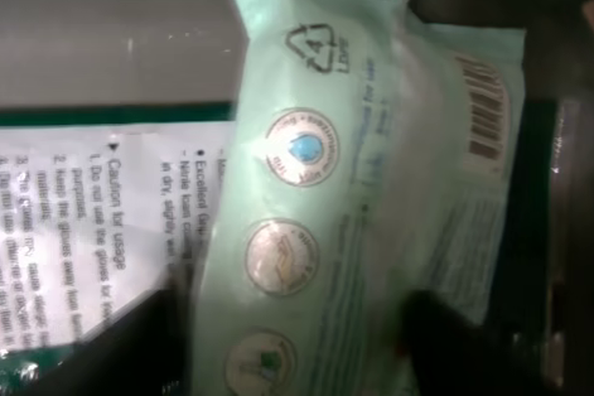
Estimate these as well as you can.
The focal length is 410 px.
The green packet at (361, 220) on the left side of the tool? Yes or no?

No.

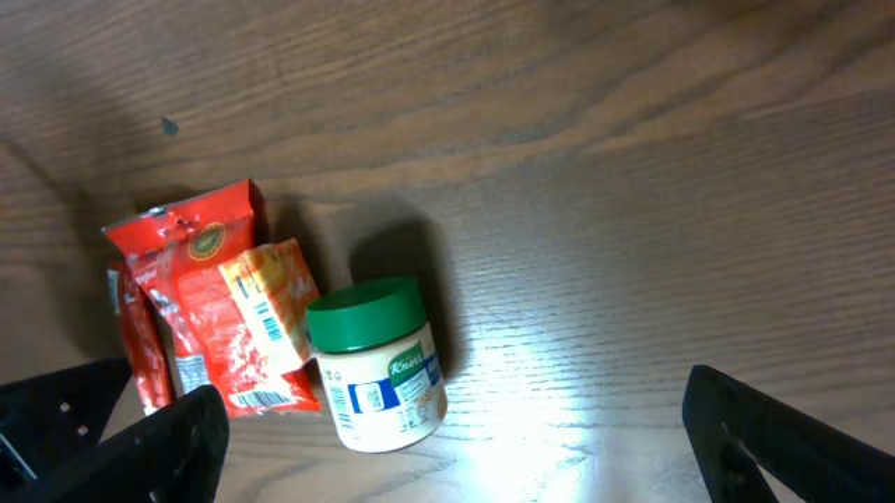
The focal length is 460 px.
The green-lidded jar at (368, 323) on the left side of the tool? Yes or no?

Yes.

